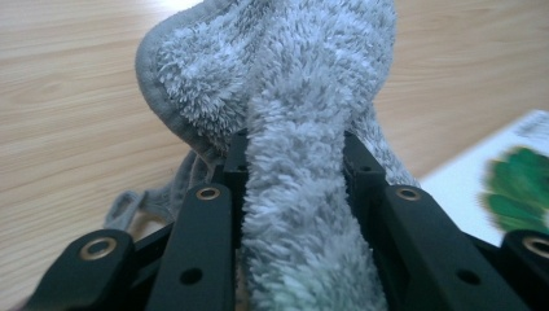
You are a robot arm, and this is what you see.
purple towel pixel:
Purple towel not found
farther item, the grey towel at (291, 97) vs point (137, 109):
Point (137, 109)
